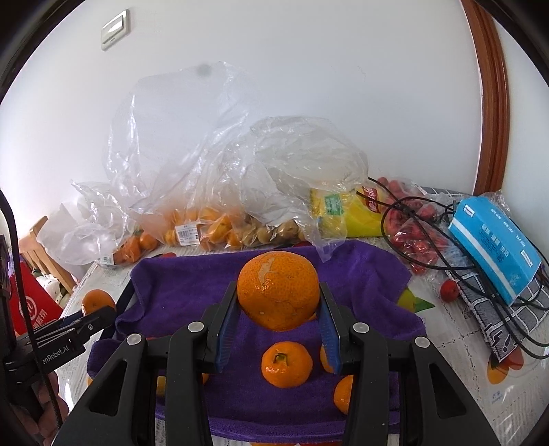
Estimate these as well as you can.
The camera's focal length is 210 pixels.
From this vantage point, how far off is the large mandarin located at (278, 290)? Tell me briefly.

96 mm.

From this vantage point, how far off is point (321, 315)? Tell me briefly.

98 mm.

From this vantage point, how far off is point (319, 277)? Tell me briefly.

253 mm.

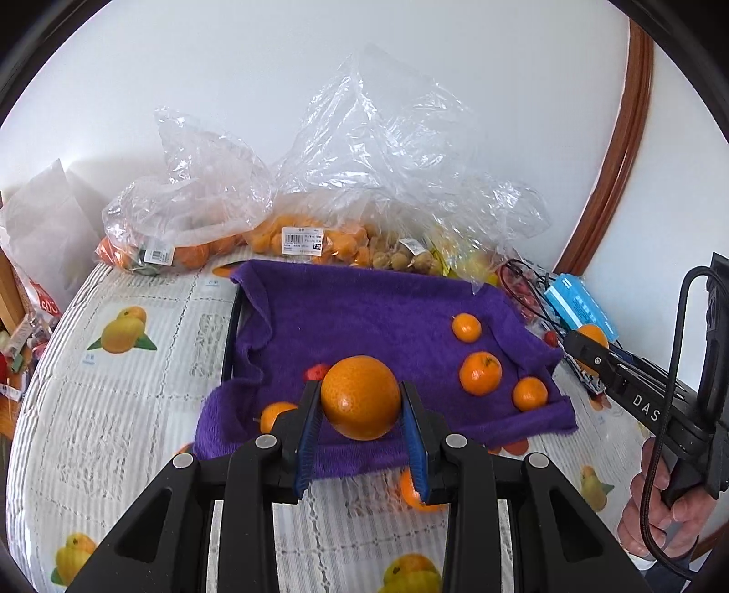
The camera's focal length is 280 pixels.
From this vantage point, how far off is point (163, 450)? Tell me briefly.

153 mm.

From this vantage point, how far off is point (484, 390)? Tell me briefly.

247 mm.

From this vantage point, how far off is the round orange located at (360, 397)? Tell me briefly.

96 mm.

